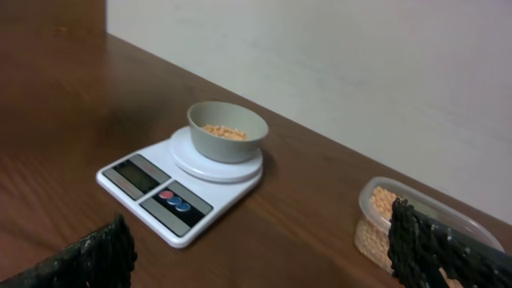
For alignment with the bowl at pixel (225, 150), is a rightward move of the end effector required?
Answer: No.
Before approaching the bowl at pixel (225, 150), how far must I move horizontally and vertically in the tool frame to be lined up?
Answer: The in-plane displacement from the gripper axis to the bowl at pixel (225, 150) amounts to 3.9 centimeters to the left and 8.2 centimeters down.
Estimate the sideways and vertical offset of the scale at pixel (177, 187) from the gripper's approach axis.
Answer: Aligning the claw with the scale at pixel (177, 187) in the gripper's own frame takes 9.8 centimeters to the left and 11.7 centimeters down.
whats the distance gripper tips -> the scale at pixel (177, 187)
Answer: Right now, the scale is 25.3 centimeters from the gripper tips.
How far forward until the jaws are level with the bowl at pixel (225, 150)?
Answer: The remaining forward travel before the fingers are even with the bowl at pixel (225, 150) is 23.9 centimeters.
